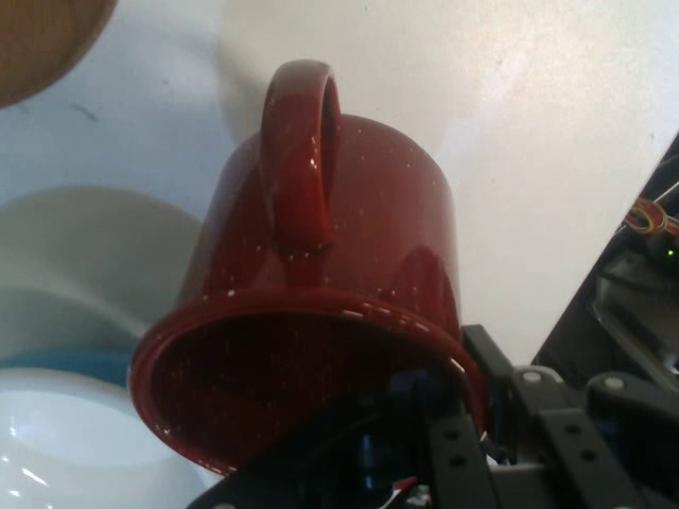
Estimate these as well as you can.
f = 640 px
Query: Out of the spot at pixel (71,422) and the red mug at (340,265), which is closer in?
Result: the red mug at (340,265)
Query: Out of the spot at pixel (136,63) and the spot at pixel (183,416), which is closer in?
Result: the spot at pixel (183,416)
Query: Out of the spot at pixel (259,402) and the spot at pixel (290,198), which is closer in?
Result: the spot at pixel (290,198)
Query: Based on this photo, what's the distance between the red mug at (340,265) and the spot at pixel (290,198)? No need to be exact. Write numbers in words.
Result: two centimetres
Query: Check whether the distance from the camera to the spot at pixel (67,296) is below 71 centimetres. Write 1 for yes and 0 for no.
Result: 1
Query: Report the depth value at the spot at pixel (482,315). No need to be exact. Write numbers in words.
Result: thirty-one centimetres
